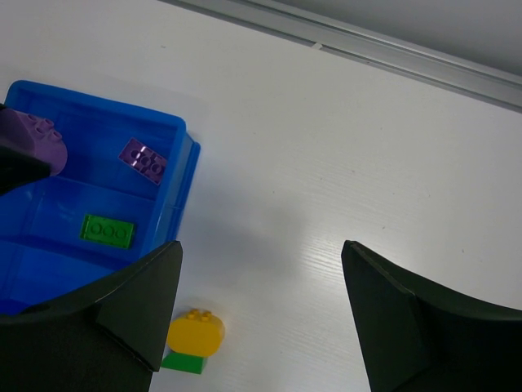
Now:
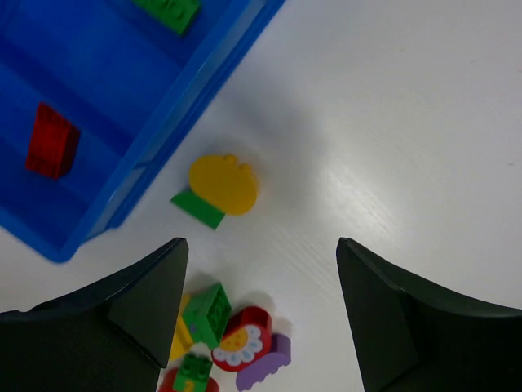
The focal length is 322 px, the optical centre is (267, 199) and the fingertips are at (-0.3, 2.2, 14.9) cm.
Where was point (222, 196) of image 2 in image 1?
[197, 345]
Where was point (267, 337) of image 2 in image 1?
out of view
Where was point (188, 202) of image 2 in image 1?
[174, 362]
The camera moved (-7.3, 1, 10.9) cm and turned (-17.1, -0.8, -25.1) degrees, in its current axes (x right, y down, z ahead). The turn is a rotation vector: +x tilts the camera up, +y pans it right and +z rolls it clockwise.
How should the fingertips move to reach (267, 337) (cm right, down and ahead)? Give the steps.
Match in image 1: out of view, so can't triangulate
Depth by eye ≈ 30.1 cm
Right of the camera = (x - centre x) · depth / focal length = (267 - 267) · 30.1 / 322 = 0.0 cm
Down from the camera = (y - centre y) · depth / focal length = (337 - 199) · 30.1 / 322 = 12.9 cm
From the fingertips = (right, down, depth) - fingertips = (0.0, 12.9, 30.1) - (-0.3, 2.2, 14.9) = (0.3, 10.7, 15.2) cm
Between the fingers? no
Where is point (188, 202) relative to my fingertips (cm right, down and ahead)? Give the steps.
Match in image 1: (174, 362)
Lens distortion: small
Without the rotation = (174, 362) rotated by (17.1, 0.8, 25.1) degrees = (150, 209)
Parallax in x = 150 - 188 = -38 px
Pixels from centre = 150 - 267 = -117 px
Depth = (focal length · move right - pixels from centre · move ahead) / parallax = (322 · (-7.3) - (-117) · 10.9) / (-38) = (-2350.6 - (-1275.3)) / (-38) = -1075.3 / (-38) = 28.3 cm
Right of the camera = (x - centre x) · depth / focal length = (188 - 267) · 28.3 / 322 = -6.9 cm
Down from the camera = (y - centre y) · depth / focal length = (202 - 199) · 28.3 / 322 = 0.3 cm
From the fingertips = (right, down, depth) - fingertips = (-6.9, 0.3, 28.3) - (-0.3, 2.2, 14.9) = (-6.6, -1.9, 13.4) cm
Between the fingers? no
